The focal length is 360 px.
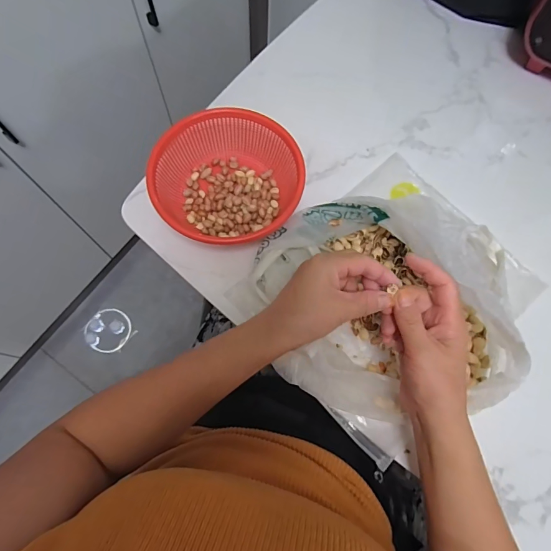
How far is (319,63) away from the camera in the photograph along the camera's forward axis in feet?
1.84

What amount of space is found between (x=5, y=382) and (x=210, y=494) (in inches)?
42.87

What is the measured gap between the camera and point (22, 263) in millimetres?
993

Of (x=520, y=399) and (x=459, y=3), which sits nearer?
(x=520, y=399)

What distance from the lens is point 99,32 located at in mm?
698

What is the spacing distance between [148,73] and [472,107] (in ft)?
2.29

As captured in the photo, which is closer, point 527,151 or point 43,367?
point 527,151

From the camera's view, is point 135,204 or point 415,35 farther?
point 415,35

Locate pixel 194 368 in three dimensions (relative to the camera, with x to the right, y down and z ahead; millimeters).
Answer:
(-67, 78, 300)

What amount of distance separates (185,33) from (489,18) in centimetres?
65.3

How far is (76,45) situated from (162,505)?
791 mm

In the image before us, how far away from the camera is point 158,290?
1315 millimetres

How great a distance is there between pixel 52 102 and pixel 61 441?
673 millimetres

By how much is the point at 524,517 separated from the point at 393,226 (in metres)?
0.32

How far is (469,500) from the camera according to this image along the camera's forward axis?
29.2 centimetres

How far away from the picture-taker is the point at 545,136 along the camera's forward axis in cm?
52.9

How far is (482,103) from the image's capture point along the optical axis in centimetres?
54.6

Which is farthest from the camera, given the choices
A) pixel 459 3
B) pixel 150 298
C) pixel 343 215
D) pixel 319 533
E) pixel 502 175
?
pixel 150 298

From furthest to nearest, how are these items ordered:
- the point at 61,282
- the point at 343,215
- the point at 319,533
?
1. the point at 61,282
2. the point at 343,215
3. the point at 319,533

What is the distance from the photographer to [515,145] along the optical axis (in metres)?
0.52

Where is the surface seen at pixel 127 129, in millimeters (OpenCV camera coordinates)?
(-365, -362, 892)

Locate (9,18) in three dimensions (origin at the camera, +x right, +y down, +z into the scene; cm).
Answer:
(-41.1, -39.7, 55.4)

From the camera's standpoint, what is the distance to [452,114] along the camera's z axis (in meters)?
0.53
